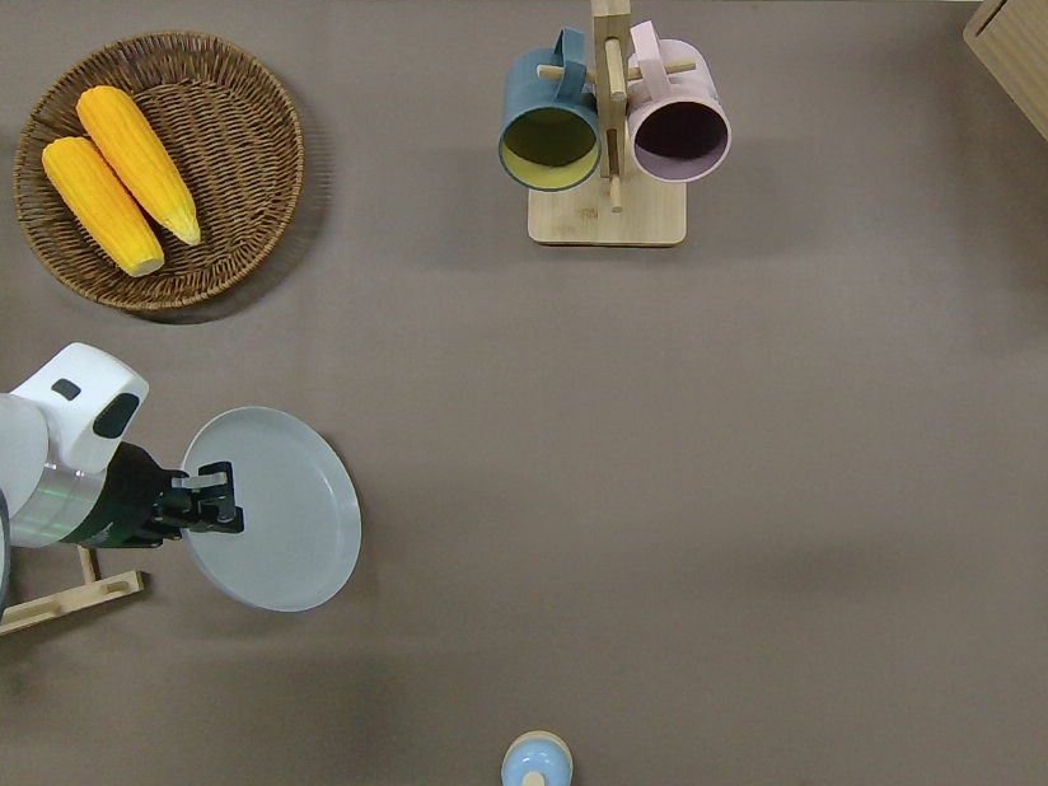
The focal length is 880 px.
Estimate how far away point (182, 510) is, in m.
0.663
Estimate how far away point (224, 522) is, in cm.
72.0
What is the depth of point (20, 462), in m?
0.514
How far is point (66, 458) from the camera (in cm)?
54.0
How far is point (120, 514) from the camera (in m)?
0.593
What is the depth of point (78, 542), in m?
0.594
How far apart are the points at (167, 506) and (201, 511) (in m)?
0.040
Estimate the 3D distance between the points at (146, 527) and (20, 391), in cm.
14.5
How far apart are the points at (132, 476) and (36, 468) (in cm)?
8.3
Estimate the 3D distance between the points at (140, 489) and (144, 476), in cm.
1.0
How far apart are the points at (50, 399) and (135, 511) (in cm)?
9.6
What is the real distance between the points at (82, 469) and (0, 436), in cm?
5.6
